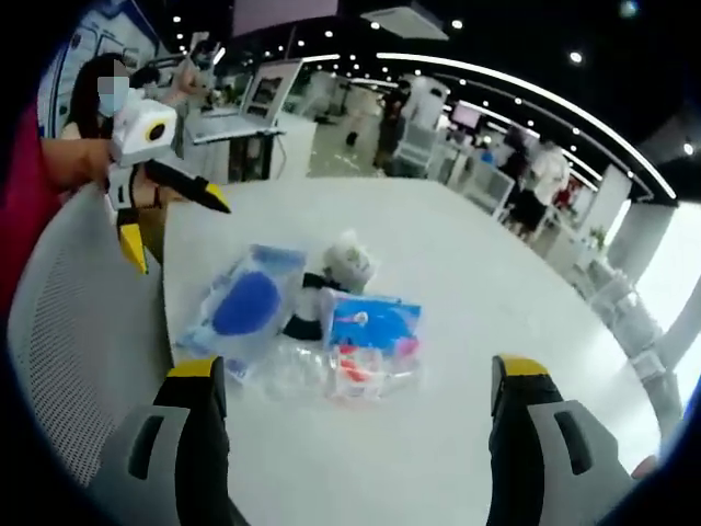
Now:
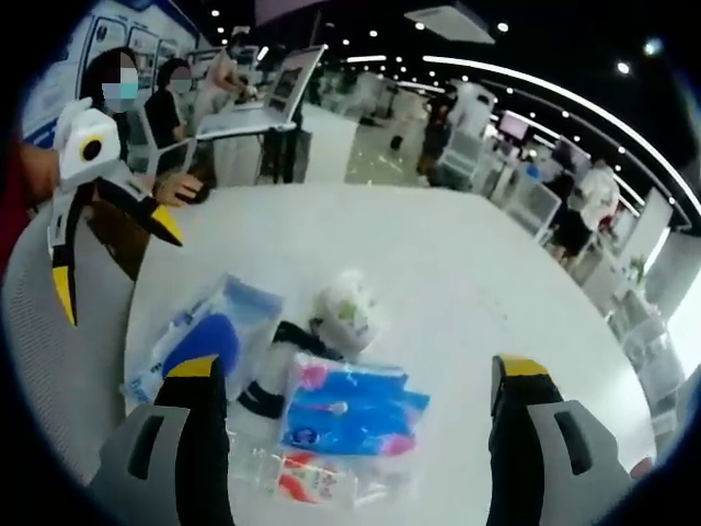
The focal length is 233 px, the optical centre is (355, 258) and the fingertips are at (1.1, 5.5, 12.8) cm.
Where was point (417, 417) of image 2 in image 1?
[415, 322]
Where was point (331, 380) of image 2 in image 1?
[352, 305]
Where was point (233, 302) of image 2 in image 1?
[264, 262]
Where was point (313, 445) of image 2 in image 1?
[351, 344]
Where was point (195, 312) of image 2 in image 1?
[232, 275]
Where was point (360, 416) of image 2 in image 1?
[377, 326]
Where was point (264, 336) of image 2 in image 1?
[296, 282]
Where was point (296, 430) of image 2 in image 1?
[336, 338]
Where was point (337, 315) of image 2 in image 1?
[346, 259]
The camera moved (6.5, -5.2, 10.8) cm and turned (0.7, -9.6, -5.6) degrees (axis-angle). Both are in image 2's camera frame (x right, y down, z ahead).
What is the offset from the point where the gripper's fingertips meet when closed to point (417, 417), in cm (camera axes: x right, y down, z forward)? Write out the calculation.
Match in image 1: (415, 322)
Lens distortion: too large to triangulate
Depth ~ 18.4 cm
Right of the camera ~ 6.2 cm
Down from the camera ~ 15.6 cm
Offset = (right, down, depth) - fingertips = (6.2, 15.6, 18.4) - (1.1, 5.5, 12.8) = (5.1, 10.1, 5.6) cm
Would closing now pinch that exact spot? no
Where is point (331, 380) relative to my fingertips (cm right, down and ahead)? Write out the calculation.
Match in image 1: (352, 305)
Lens distortion: too large to triangulate
Depth ~ 20.5 cm
Right of the camera ~ -2.3 cm
Down from the camera ~ 12.0 cm
Offset = (right, down, depth) - fingertips = (-2.3, 12.0, 20.5) - (1.1, 5.5, 12.8) = (-3.4, 6.5, 7.7) cm
Would closing now pinch that exact spot? no
